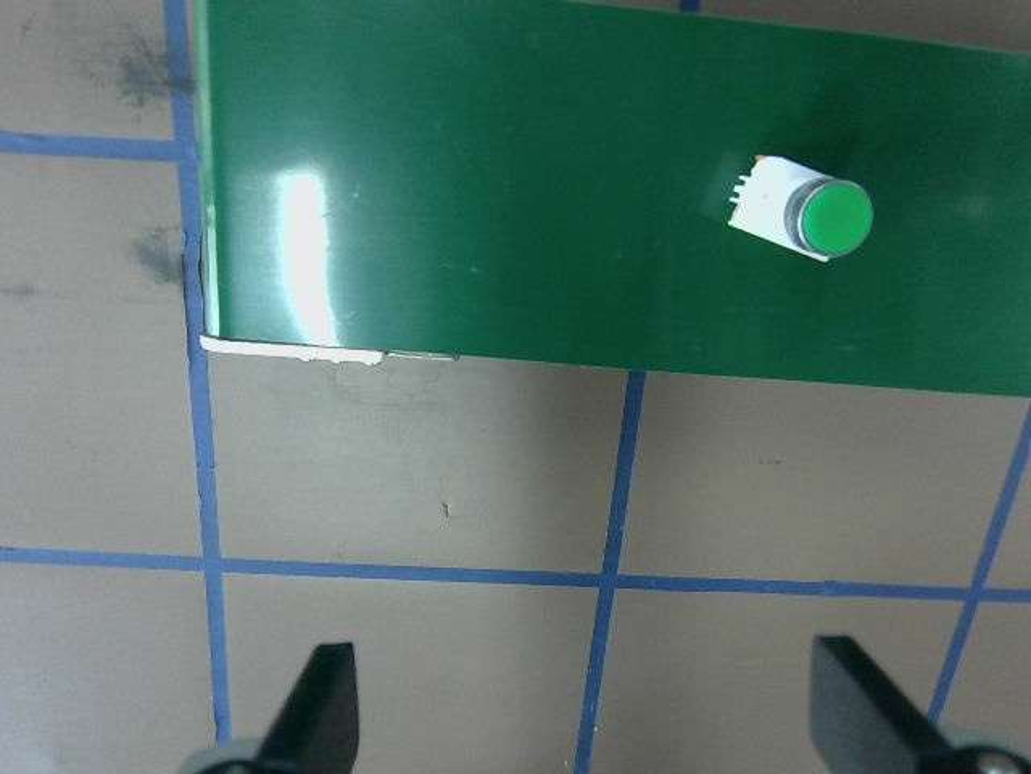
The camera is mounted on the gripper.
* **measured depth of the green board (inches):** 12.4
